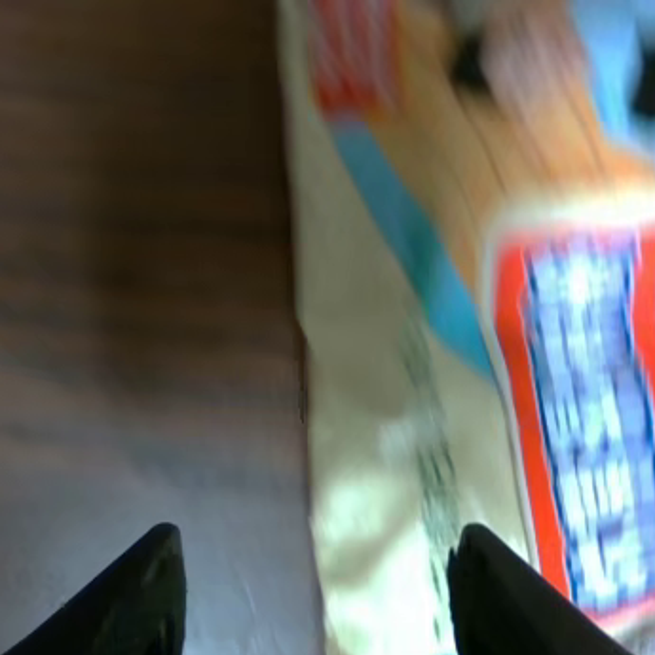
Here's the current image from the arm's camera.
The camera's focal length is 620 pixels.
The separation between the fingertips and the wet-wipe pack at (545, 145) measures 0.087 m.
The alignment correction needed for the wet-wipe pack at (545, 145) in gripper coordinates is 0.045 m right and 0.054 m up.
